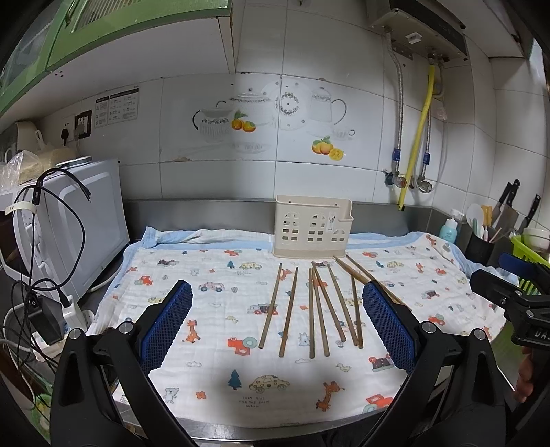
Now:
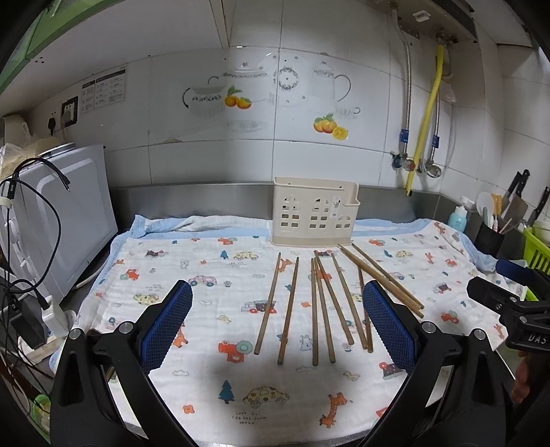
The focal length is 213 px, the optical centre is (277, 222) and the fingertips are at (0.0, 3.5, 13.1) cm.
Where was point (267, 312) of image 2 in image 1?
[269, 313]
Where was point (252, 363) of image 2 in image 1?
[257, 356]
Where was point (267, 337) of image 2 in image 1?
[270, 334]
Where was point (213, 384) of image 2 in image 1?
[223, 373]
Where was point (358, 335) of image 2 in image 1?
[349, 333]
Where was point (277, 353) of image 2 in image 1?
[279, 347]
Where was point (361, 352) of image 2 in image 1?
[353, 348]
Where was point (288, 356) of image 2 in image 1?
[288, 350]
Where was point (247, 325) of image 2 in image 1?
[252, 324]
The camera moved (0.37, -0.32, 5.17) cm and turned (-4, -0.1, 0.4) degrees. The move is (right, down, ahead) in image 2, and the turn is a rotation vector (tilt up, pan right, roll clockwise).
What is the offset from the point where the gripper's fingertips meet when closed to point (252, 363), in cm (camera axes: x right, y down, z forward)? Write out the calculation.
Match in image 1: (257, 356)
Lens distortion: too large to triangulate
Depth ≈ 22.2 cm
Right of the camera ≈ -3.1 cm
Down from the camera ≈ 17.7 cm
Offset = (right, down, depth) - fingertips = (-3.1, 17.7, 22.2) - (0.0, 3.5, 13.1) = (-3.1, 14.2, 9.1) cm
Between the fingers? no
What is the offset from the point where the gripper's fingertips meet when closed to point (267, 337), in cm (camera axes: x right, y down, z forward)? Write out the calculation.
Match in image 1: (270, 334)
Lens distortion: large, but it mostly cancels out here
Without the rotation = (270, 334) rotated by (4, 0.1, -0.4) degrees = (271, 316)
Parallax in y = 316 - 337 = -21 px
Pixels from centre = 316 - 222 = 94 px
Depth = (focal length × move down - pixels from centre × move ahead) / parallax = (213 × (-0.32) - 94 × 5.17) / (-21) = (-68.16 - 485.98) / (-21) = -554.14 / (-21) = 26.4 cm
Right of the camera ≈ -1.4 cm
Down from the camera ≈ 15.9 cm
Offset = (right, down, depth) - fingertips = (-1.4, 15.9, 26.4) - (0.0, 3.5, 13.1) = (-1.4, 12.4, 13.3) cm
Between the fingers? no
